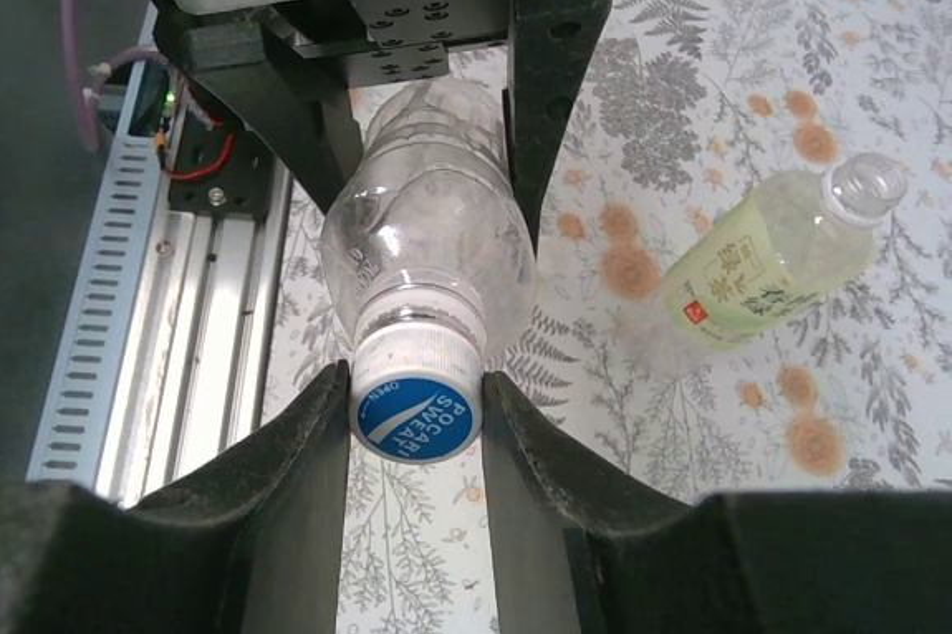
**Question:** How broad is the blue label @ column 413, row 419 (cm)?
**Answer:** 2.4 centimeters

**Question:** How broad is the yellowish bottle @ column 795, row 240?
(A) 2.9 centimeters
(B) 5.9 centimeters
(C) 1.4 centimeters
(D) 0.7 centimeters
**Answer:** B

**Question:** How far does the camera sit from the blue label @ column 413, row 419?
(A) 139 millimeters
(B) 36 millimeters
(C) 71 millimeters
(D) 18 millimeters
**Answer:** A

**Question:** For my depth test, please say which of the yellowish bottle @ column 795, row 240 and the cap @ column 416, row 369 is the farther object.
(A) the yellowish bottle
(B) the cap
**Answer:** A

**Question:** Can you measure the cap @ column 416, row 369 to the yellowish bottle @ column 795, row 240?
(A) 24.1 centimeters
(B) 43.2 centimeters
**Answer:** A

